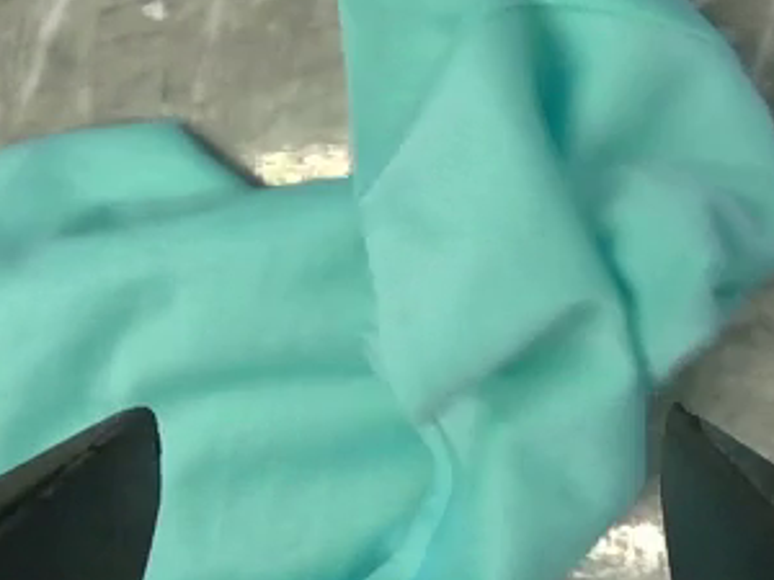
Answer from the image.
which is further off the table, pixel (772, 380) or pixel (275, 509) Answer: Pixel (275, 509)
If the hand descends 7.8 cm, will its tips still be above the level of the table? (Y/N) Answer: Y
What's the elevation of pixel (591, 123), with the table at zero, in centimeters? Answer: 4.2 cm
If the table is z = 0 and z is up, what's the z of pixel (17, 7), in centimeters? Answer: 0.0 cm
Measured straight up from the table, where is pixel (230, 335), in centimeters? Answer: 4.2 cm
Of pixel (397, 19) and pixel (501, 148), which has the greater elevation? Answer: Pixel (501, 148)
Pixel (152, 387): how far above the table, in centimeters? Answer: 4.0 cm
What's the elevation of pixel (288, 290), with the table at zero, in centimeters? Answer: 4.1 cm
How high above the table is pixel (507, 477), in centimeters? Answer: 4.4 cm
